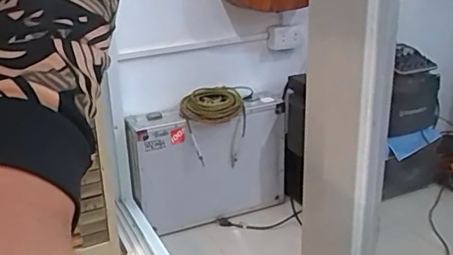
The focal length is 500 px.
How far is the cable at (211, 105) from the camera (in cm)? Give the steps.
Edge pixels: (179, 105), (243, 105)
Real span ≈ 20.4 cm
Apparent span = 243 − 179 = 64 px
Distance from the camera = focal length × real span ÷ apparent span = 500 × 20.4 ÷ 64 = 159.4 cm
